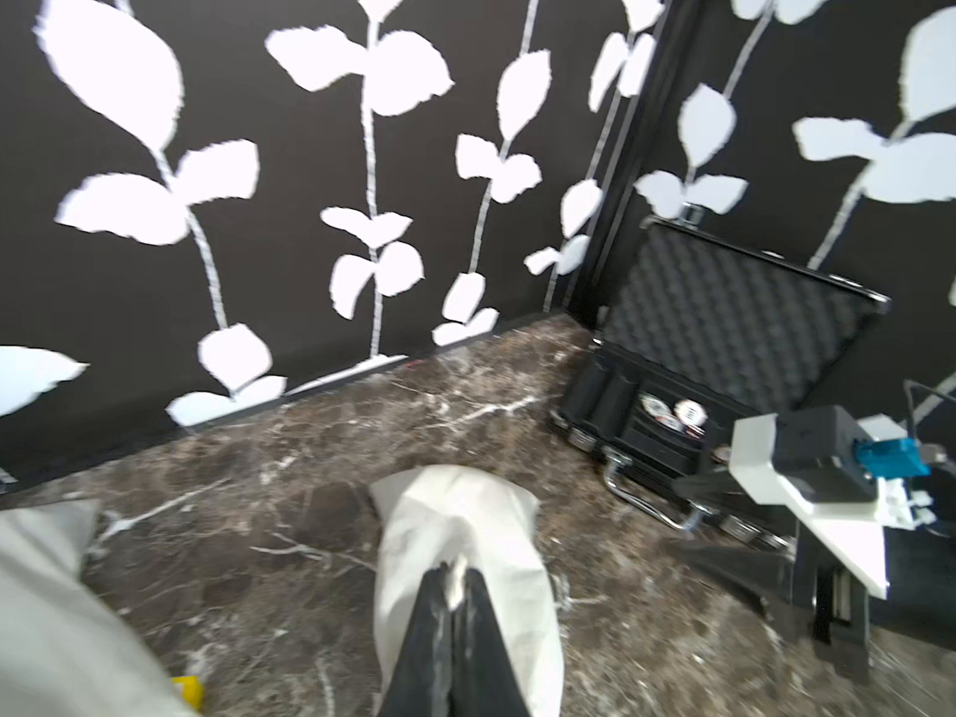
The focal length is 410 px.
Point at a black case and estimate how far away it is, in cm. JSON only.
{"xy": [729, 328], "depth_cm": 61.2}
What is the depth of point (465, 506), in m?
0.378
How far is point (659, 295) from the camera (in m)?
0.647
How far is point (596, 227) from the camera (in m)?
0.814
